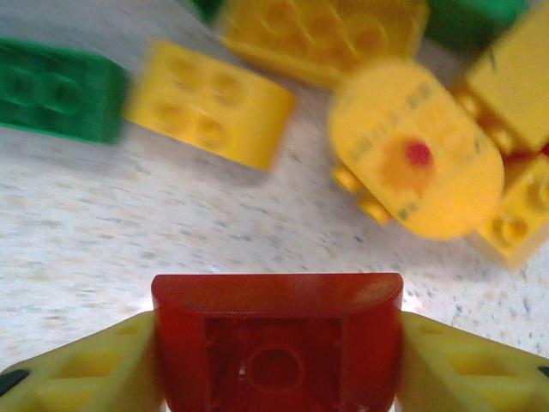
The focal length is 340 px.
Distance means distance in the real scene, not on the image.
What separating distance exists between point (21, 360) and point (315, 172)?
0.362 ft

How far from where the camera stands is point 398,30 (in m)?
0.112

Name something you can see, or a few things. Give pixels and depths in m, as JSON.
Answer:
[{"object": "yellow lego", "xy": [210, 103], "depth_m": 0.121}, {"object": "green lego", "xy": [56, 86], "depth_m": 0.123}]

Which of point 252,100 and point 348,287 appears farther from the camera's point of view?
point 252,100

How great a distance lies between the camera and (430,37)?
12.8 centimetres

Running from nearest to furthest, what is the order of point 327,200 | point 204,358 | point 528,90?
point 204,358
point 528,90
point 327,200

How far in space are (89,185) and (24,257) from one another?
1.86 inches

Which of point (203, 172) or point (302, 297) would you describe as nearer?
point (302, 297)

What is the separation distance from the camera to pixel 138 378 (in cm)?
6.9

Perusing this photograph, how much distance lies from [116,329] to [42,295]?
10.2 cm

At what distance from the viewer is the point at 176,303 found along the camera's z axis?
7.5 centimetres

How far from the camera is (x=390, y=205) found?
0.109 m

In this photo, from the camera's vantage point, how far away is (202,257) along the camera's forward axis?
0.148 metres

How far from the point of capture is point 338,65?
4.57 inches

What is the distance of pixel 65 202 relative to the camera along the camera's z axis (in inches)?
5.87

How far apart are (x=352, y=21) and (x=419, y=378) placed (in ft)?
0.359

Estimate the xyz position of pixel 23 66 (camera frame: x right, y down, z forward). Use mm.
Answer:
(-93, -53, 123)

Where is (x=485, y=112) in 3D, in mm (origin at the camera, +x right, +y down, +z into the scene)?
(67, -31, 107)
